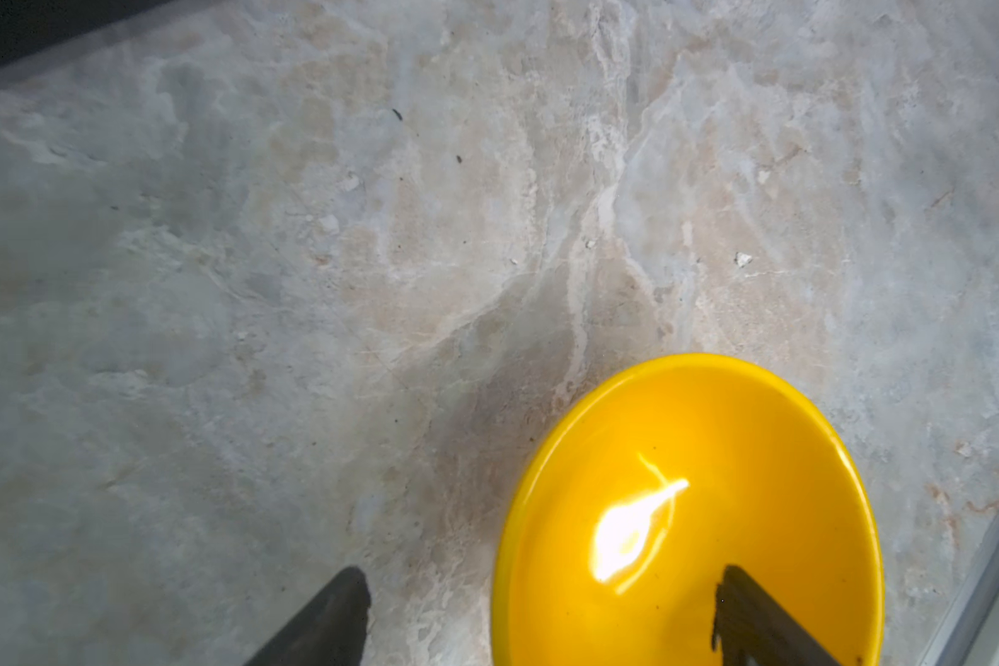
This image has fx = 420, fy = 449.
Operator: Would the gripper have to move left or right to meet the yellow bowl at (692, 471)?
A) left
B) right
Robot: B
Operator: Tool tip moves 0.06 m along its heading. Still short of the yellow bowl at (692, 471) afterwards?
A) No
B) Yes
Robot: A
